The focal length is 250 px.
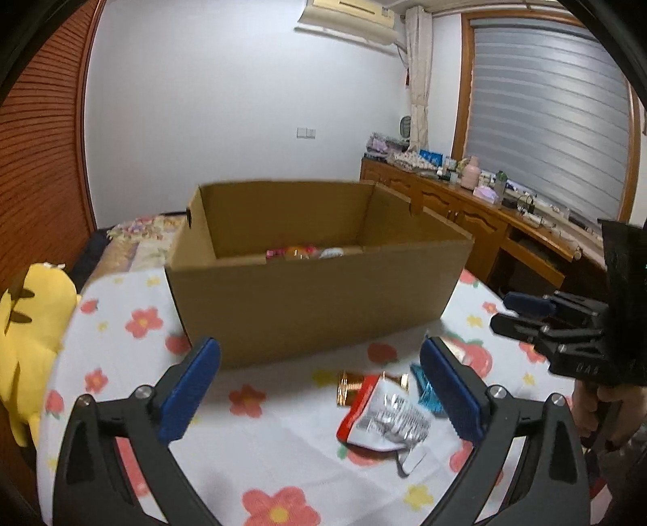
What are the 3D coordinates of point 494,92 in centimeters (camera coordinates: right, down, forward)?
(131.8, -133.7, 117.8)

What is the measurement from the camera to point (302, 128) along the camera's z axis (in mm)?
1873

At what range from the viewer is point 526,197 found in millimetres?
1174

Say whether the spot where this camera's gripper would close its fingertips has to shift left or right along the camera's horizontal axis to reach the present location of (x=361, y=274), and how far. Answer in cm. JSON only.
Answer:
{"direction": "right", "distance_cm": 3.3}

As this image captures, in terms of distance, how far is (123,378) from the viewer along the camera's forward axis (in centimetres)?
17.4

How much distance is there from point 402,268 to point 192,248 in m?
0.203

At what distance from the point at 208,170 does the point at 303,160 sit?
0.821 metres

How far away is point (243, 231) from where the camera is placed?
383mm

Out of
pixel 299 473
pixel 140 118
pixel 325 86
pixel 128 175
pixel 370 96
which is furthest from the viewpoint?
pixel 370 96

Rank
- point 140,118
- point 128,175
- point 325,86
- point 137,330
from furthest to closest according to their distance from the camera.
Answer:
1. point 325,86
2. point 128,175
3. point 140,118
4. point 137,330

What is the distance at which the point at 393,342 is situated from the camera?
272 mm

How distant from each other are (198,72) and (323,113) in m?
1.129

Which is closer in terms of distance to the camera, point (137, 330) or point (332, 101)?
point (137, 330)

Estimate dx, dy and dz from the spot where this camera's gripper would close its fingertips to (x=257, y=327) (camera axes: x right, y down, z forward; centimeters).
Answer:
(-5.2, 1.4, 6.4)

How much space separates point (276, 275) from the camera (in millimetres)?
171

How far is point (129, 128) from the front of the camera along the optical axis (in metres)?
1.251

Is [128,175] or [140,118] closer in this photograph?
[140,118]

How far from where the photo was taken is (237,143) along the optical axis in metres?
1.730

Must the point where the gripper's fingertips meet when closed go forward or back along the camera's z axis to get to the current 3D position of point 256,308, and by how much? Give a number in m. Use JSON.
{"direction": "forward", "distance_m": 0.052}

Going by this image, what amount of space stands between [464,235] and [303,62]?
6.930 ft

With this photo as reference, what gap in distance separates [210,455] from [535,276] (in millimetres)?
1827

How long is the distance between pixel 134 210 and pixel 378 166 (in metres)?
2.156

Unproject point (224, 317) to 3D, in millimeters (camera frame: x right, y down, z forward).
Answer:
(-74, 37, 177)

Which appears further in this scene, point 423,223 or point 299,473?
point 423,223

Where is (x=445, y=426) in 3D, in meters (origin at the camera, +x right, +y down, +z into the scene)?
(0.116, 0.149, 0.177)

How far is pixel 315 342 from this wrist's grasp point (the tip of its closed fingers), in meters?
0.111

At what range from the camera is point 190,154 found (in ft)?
5.299
